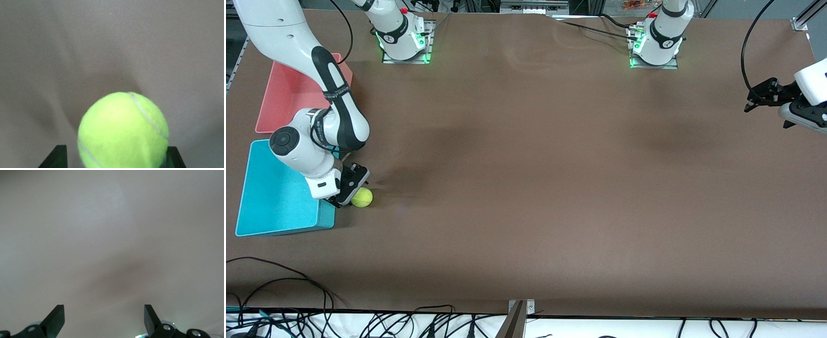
Operator: As the gripper's camera sees it, which way, up or down, to aim at the ball located at (x=122, y=145)?
Robot: Up.
